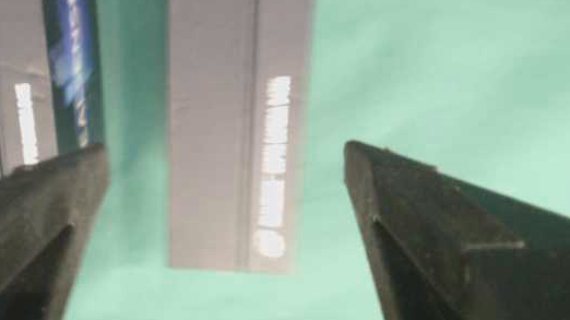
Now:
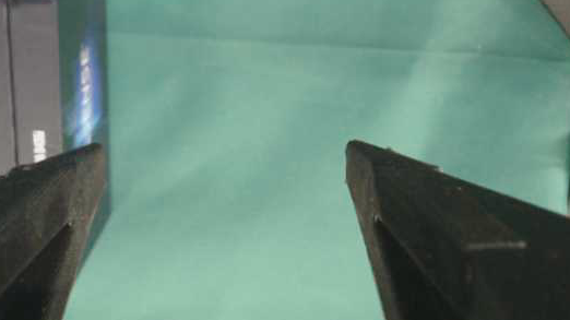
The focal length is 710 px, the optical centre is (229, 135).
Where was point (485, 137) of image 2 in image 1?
out of view
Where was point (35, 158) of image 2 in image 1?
[274, 110]
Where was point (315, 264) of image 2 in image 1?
hidden
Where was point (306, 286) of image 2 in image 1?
hidden
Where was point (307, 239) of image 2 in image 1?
hidden
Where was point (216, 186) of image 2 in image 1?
[418, 148]
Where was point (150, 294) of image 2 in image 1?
[329, 273]
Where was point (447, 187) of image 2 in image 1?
on the gripper
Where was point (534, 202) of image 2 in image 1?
out of view
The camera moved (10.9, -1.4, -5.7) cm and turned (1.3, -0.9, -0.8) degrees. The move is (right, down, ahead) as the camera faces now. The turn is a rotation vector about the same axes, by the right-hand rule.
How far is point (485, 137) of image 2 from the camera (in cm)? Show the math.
Match in image 1: out of view, so can't triangulate
Depth by eye: about 39.6 cm
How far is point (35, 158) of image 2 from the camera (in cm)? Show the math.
Match in image 1: (274, 110)
Lens distortion: small
Corrected for the turn = (274, 110) rotated by (-1.3, 0.9, 0.8) degrees = (285, 127)
Shift in x = 285 - 35 = 250 px
Pixels from centre = 285 - 229 = 56 px
Depth = (focal length * move right - pixels from centre * move ahead) / shift = (710 * 10.9 - 56 * (-5.7)) / 250 = (7739 - (-319.2)) / 250 = 8058.2 / 250 = 32.2 cm
